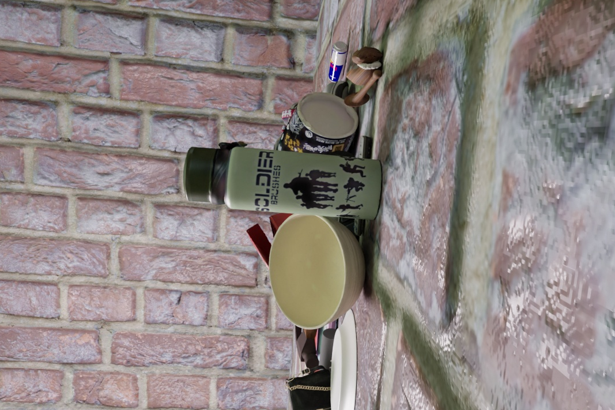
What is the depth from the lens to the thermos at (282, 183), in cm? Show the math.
Opposite edges: (183, 172), (382, 188)
True size across the line of sight ≈ 24.2 cm
Apparent size = √((382 − 183)² + (188 − 172)²) = 200 px
Focal length ≈ 530 px
Distance from the camera = focal length × true size ÷ apparent size = 530 × 24.2 ÷ 200 = 64.1 cm
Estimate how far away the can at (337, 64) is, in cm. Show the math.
Opposite edges: (341, 41), (333, 82)
True size across the line of sight ≈ 9.2 cm
Apparent size = √((341 − 333)² + (82 − 41)²) = 42 px
Distance from the camera = focal length × true size ÷ apparent size = 530 × 9.2 ÷ 42 = 116.1 cm
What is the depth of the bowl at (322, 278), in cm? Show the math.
Opposite edges: (312, 214), (312, 329)
True size across the line of sight ≈ 15.3 cm
Apparent size = 329 − 214 = 115 px
Distance from the camera = focal length × true size ÷ apparent size = 530 × 15.3 ÷ 115 = 70.5 cm
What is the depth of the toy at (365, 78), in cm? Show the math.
Opposite edges: (372, 47), (355, 106)
True size across the line of sight ≈ 8.3 cm
Apparent size = √((372 − 355)² + (106 − 47)²) = 61 px
Distance from the camera = focal length × true size ÷ apparent size = 530 × 8.3 ÷ 61 = 72.1 cm
